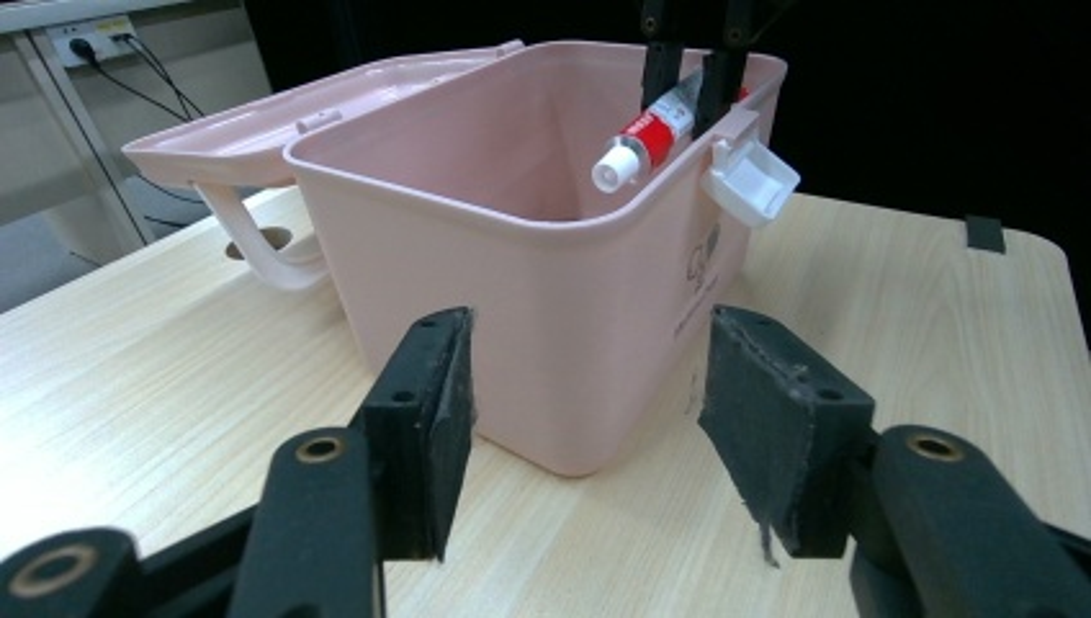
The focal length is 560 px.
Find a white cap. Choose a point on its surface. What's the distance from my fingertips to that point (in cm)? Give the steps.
Where the fingertips would meet: pixel (592, 345), depth ≈ 11.4 cm
White cap: pixel (616, 171), depth ≈ 22.6 cm
Ahead = object depth - fingertip depth = 22.6 - 11.4 = 11.2 cm
Right of the fingertips ≈ 1.9 cm
Down from the fingertips ≈ -6.3 cm
Total distance = √(ahead² + right² + down²) = √(11.2² + 1.9² + (-6.3)²) = 13.0 cm
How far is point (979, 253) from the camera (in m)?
0.369
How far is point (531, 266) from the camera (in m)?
0.173
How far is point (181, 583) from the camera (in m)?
0.062
